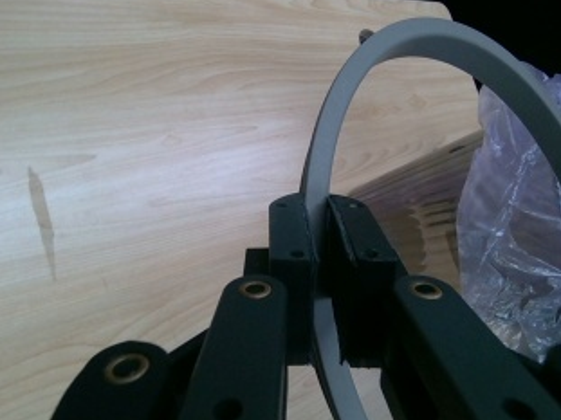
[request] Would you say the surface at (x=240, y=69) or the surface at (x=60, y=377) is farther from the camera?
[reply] Measured from the camera, the farther of the surface at (x=240, y=69) and the surface at (x=60, y=377) is the surface at (x=240, y=69).
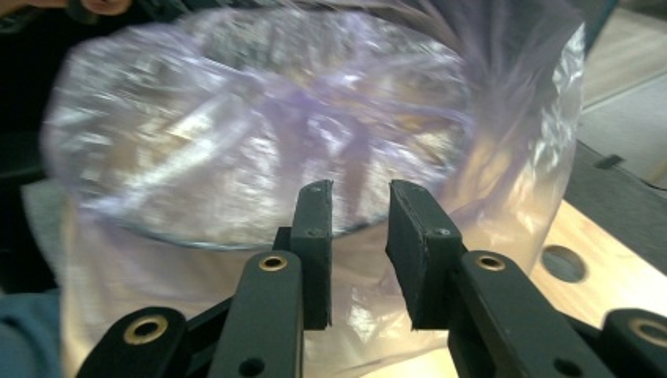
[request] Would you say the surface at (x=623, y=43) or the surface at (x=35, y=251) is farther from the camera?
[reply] Measured from the camera, the farther of the surface at (x=623, y=43) and the surface at (x=35, y=251) is the surface at (x=623, y=43).
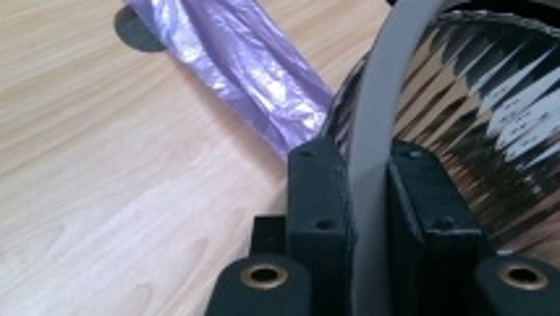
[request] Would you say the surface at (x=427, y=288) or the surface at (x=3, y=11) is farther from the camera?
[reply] Measured from the camera, the farther of the surface at (x=427, y=288) and the surface at (x=3, y=11) is the surface at (x=3, y=11).
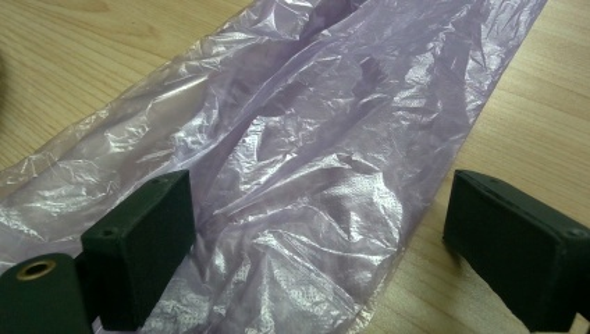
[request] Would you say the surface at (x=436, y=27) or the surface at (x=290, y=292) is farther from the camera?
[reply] Measured from the camera, the farther of the surface at (x=436, y=27) and the surface at (x=290, y=292) is the surface at (x=436, y=27).
